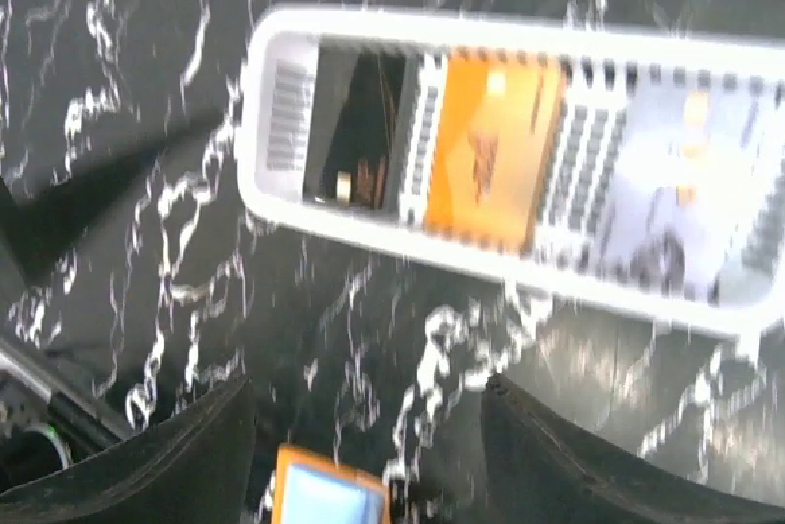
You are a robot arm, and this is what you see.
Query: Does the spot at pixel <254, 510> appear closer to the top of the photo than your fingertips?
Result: No
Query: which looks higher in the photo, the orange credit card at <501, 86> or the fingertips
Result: The orange credit card at <501, 86>
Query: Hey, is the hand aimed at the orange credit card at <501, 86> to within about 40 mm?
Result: No
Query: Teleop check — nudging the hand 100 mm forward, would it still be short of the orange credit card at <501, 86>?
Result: Yes
